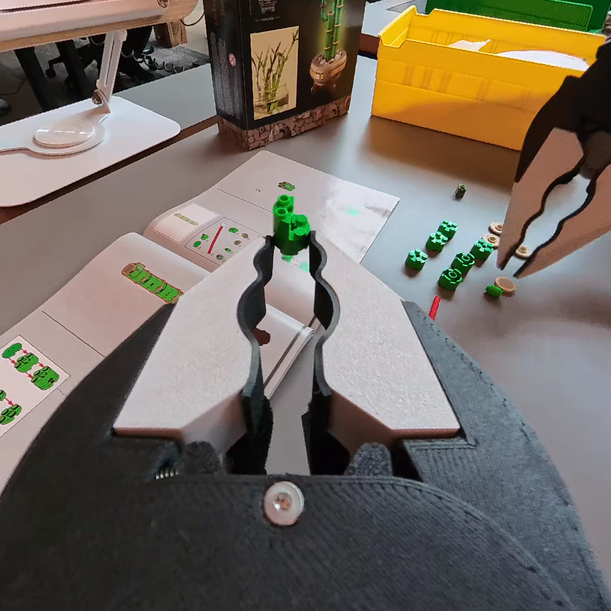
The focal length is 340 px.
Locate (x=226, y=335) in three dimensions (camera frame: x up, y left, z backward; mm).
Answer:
(-7, 20, -86)

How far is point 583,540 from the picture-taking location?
56 millimetres

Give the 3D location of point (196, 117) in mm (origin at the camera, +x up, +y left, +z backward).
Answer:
(258, 151, -430)

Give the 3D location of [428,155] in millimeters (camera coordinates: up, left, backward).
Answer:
(194, -155, -418)

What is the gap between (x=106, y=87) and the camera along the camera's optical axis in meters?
0.38

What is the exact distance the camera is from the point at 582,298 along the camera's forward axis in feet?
0.96

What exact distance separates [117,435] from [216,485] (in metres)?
0.02

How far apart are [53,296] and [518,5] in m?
0.81

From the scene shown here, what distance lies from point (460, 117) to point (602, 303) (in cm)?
28.7

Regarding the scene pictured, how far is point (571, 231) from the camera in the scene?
0.23 meters

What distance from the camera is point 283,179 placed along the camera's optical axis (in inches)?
14.21

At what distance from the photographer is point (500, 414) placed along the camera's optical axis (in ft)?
0.23

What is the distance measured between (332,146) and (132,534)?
1.438 feet

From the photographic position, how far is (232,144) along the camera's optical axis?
39.7 cm

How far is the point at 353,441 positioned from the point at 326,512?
23 millimetres

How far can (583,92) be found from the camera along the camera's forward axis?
210 millimetres

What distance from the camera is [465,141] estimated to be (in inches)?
17.68

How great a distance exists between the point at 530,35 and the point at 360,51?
0.36 metres
